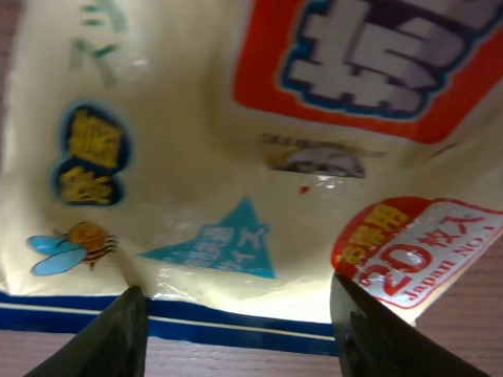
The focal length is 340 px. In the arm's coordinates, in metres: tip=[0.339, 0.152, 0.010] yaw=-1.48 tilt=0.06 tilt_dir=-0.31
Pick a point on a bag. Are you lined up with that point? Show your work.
Bag: pixel (284, 182)
Going straight down, the gripper lands at: (225, 295)
Gap right in the picture ≈ 0.013 m
Gap up in the picture ≈ 0.038 m
Picture right, in the arm's axes = (cos(yaw), sin(yaw)) = (cos(-1.48), sin(-1.48)) = (0.091, -0.996)
Picture up, in the arm's axes = (-sin(yaw), cos(yaw)) = (0.996, 0.091)
Move = gap right × picture right + gap up × picture up = 0.013 × (0.091, -0.996) + 0.038 × (0.996, 0.091) = (0.039, -0.009) m
New position = tip + move = (0.339, 0.152) + (0.039, -0.009) = (0.378, 0.143) m
Distance to move = √(0.039² + (-0.009)²) = 0.040 m
Lined up (within 0.02 m)? 0.040 ≥ 0.02, so no
